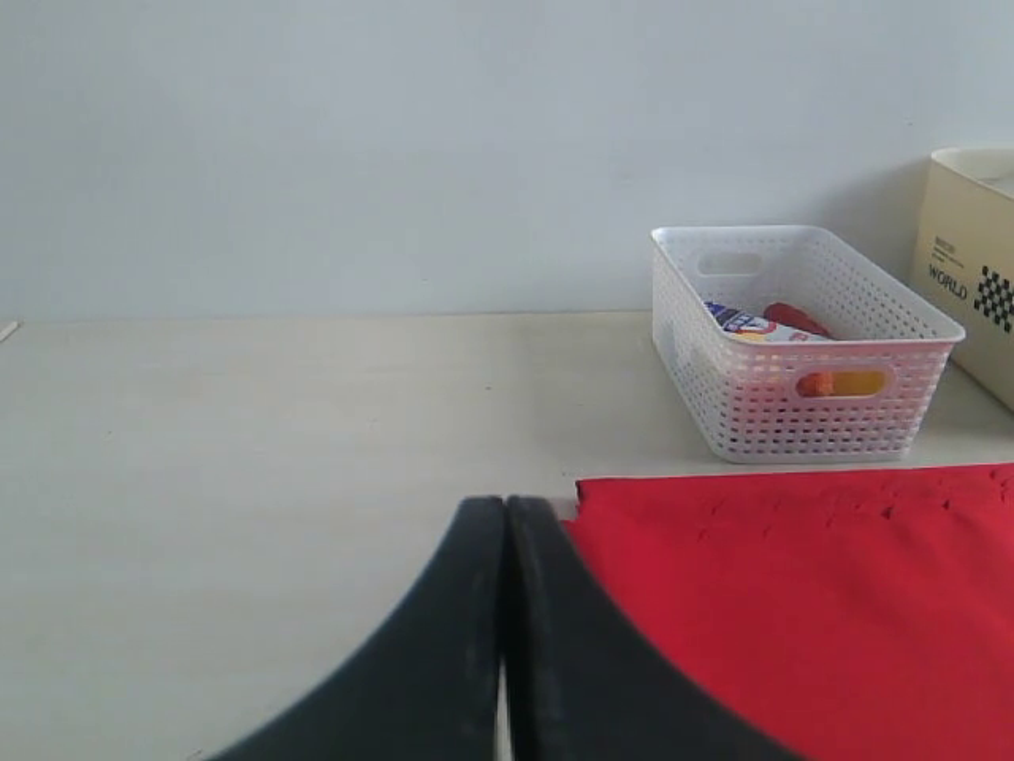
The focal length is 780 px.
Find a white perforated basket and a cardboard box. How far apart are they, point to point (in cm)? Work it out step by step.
White perforated basket: at (737, 381), depth ≈ 45.5 cm
Cardboard box: at (962, 265), depth ≈ 58.1 cm
Gap across the image ≈ 21.7 cm
Depth gap = 58.1 - 45.5 = 12.6 cm
Total distance = sqrt(gap across the image^2 + depth gap^2) = sqrt(21.7^2 + 12.6^2) = 25.1 cm
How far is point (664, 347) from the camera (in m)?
0.59
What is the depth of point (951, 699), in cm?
32.6
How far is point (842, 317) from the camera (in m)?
0.58
